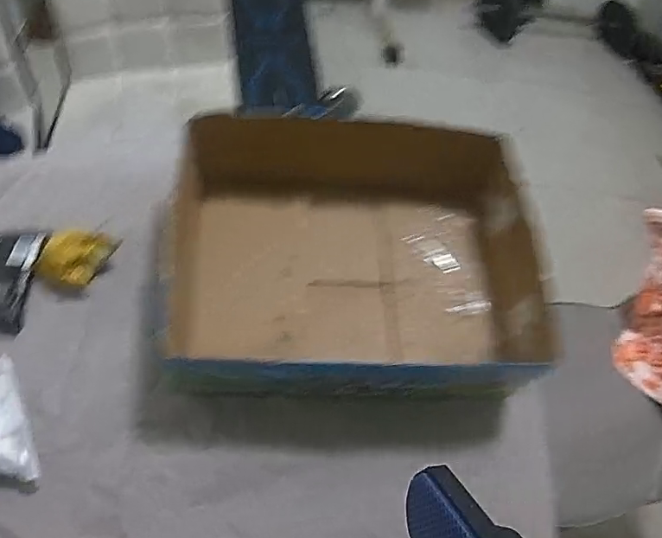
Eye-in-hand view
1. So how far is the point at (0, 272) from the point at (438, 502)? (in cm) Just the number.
54.5
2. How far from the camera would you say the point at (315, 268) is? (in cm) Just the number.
56.3
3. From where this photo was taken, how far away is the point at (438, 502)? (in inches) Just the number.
4.1
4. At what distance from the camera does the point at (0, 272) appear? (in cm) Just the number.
49.5
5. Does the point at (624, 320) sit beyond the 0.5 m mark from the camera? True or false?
True.
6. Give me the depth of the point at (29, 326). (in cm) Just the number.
48.1
